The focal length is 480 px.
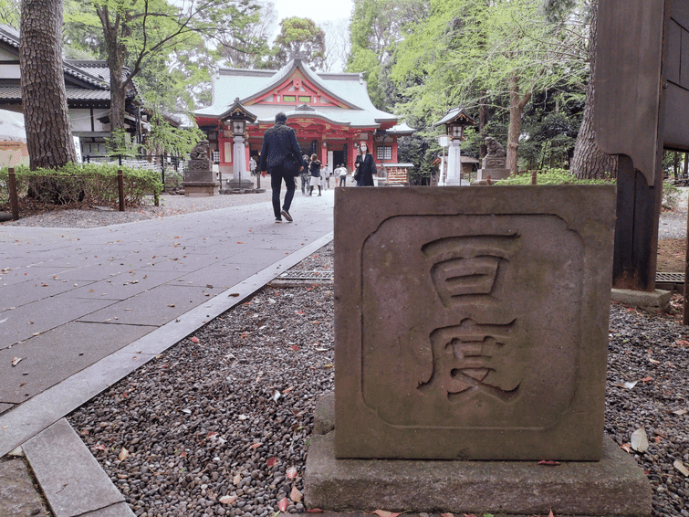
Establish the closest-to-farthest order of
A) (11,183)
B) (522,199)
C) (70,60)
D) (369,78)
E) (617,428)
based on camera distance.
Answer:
(522,199), (617,428), (11,183), (70,60), (369,78)

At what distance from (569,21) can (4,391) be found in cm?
1326

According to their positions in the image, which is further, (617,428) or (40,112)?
(40,112)

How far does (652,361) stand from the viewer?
2.58 meters

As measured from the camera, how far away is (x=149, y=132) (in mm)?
24800

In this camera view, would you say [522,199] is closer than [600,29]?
Yes

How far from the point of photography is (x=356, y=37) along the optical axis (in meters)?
38.3

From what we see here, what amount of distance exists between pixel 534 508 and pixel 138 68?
18.2 m

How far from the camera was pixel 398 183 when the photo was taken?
73.8 ft

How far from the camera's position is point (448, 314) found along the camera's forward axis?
141 centimetres

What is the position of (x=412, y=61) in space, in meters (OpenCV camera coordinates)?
(2.56, -7.34, 17.90)

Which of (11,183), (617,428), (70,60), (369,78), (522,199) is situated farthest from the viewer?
(369,78)

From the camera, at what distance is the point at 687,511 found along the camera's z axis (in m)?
1.44

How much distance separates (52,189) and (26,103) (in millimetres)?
1727

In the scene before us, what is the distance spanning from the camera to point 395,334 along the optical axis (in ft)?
4.66

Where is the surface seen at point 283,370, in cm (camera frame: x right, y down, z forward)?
(-31, 57, 242)

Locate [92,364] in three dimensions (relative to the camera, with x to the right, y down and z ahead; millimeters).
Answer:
(-1261, 528, 2395)

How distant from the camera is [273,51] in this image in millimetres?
36517

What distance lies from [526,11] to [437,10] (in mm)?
5855

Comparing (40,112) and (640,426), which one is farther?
(40,112)

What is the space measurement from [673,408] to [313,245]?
4.65m

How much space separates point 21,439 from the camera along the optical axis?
5.53ft

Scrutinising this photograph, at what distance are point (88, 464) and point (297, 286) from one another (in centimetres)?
266
